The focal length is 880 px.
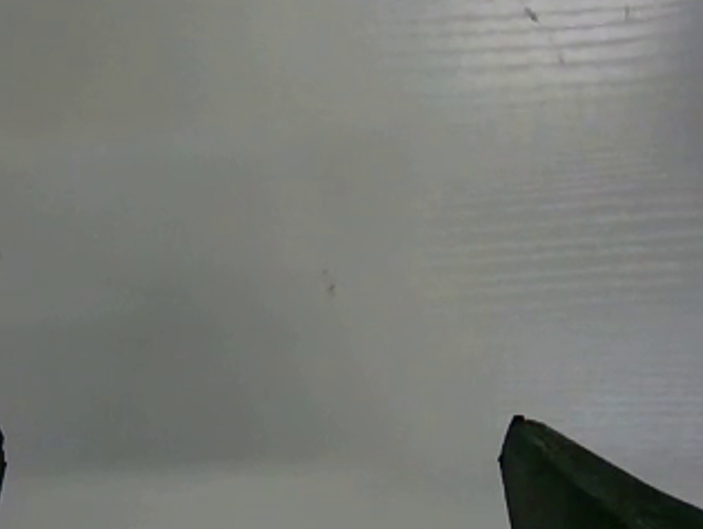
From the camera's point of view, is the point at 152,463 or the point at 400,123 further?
the point at 152,463

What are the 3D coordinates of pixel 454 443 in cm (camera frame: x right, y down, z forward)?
(3.2, 5.6, 27.5)

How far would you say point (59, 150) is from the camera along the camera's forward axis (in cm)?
25.0

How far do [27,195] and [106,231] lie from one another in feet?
0.082

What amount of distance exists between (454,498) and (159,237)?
124 millimetres

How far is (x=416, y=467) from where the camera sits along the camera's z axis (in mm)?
277

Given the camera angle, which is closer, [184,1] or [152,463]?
[184,1]

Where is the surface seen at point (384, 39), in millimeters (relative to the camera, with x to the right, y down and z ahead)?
(9, -61, 245)

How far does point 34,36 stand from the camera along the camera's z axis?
0.795 ft

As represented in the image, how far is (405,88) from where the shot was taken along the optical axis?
0.816 ft

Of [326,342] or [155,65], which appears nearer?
[155,65]

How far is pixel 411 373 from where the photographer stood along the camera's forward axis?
0.882ft

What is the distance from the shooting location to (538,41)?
24.6 cm

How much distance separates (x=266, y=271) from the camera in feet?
0.854

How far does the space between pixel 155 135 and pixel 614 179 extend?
13.2 cm

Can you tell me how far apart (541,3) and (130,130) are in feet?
0.388

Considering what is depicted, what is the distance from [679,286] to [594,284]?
2.5 centimetres

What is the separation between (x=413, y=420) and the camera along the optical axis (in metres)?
0.273

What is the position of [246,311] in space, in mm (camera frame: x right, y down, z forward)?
(-32, 14, 263)

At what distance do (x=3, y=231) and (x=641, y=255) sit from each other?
0.188m

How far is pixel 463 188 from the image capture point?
10.07 inches
